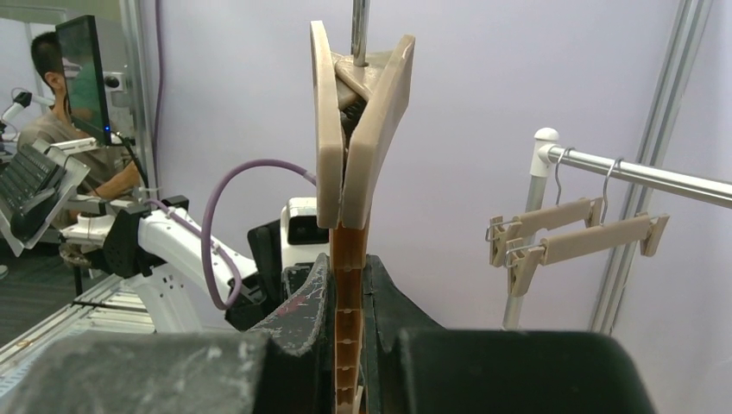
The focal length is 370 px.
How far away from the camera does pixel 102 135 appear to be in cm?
64.4

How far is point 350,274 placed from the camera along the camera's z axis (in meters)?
0.119

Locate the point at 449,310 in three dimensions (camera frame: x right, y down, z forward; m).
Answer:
(0.193, 0.237, 0.870)

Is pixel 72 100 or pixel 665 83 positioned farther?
pixel 72 100

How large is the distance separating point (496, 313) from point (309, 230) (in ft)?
2.209

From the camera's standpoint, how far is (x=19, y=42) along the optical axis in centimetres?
276.9

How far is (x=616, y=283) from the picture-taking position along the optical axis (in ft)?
2.607

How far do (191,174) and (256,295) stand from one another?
0.498 metres

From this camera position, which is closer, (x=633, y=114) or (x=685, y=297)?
(x=685, y=297)

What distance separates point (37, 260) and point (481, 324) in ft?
10.718

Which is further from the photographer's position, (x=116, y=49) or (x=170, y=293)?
(x=116, y=49)

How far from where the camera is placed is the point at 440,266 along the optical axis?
0.837m

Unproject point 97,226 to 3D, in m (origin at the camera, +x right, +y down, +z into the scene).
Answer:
(-0.969, 0.061, 1.329)

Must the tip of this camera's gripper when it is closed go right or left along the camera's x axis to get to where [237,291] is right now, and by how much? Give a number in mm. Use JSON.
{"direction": "left", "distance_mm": 146}

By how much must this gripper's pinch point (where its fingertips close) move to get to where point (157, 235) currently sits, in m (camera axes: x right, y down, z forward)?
(-0.274, 0.013, 0.345)

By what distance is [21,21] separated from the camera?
2.718 m

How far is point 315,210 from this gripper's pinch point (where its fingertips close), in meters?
0.181

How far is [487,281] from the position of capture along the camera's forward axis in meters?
0.839

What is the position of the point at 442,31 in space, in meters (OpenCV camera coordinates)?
(0.141, -0.330, 0.689)

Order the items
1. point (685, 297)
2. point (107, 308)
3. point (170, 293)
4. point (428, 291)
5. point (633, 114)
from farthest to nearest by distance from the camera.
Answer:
point (107, 308), point (428, 291), point (633, 114), point (685, 297), point (170, 293)

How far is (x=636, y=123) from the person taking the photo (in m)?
0.711

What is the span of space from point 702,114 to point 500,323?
55.8 cm

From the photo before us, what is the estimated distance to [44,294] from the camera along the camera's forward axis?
2.294m

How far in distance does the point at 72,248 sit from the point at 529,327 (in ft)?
5.488

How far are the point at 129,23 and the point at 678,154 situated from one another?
1.064 meters

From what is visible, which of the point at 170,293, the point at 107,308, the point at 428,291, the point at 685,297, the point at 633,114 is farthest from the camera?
the point at 107,308

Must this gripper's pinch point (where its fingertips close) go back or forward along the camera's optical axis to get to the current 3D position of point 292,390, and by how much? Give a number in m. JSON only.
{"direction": "back", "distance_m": 0.108}
